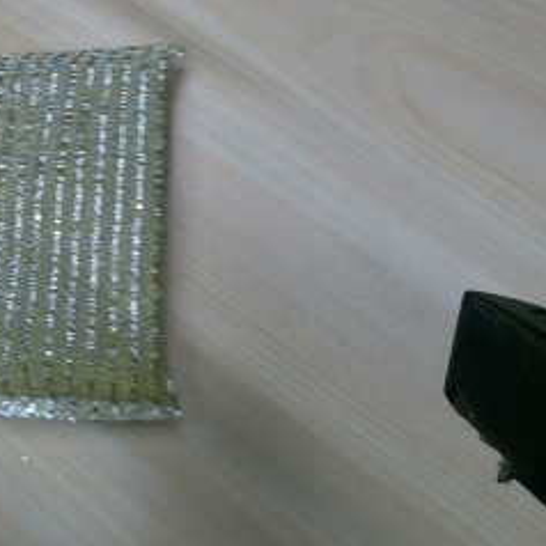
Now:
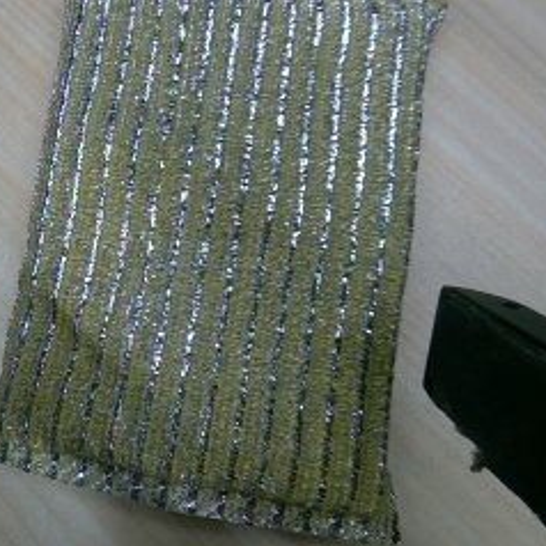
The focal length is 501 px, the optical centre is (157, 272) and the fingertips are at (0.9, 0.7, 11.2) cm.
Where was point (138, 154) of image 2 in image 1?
out of view
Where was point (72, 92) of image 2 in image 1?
out of view
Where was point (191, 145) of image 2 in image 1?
[4, 161]
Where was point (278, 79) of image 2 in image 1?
[64, 110]
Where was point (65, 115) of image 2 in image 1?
out of view
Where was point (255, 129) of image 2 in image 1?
[49, 144]
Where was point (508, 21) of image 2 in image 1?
[234, 53]
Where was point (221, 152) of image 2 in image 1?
[24, 161]
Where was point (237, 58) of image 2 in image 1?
[36, 101]
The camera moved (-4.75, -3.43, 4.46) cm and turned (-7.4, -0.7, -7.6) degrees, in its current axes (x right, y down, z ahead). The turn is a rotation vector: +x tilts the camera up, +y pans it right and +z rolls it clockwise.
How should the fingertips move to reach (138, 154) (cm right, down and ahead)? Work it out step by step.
Same point in image 1: out of view, so can't triangulate
Estimated depth ≈ 12.3 cm
Right of the camera = (x - centre x) × depth / focal length = (138 - 157) × 12.3 / 501 = -0.5 cm
Down from the camera = (y - centre y) × depth / focal length = (154 - 272) × 12.3 / 501 = -2.9 cm
From the fingertips = (right, down, depth) - fingertips = (-0.5, -2.9, 12.3) - (0.9, 0.7, 11.2) = (-1.4, -3.6, 1.1) cm
Would the fingertips close on that exact spot? no
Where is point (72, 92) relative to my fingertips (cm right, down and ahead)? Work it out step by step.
Same point in image 1: out of view, so can't triangulate
Estimated depth ≈ 12.7 cm
Right of the camera = (x - centre x) × depth / focal length = (72 - 157) × 12.7 / 501 = -2.2 cm
Down from the camera = (y - centre y) × depth / focal length = (92 - 272) × 12.7 / 501 = -4.6 cm
From the fingertips = (right, down, depth) - fingertips = (-2.2, -4.6, 12.7) - (0.9, 0.7, 11.2) = (-3.1, -5.3, 1.5) cm
Would the fingertips close on that exact spot? no
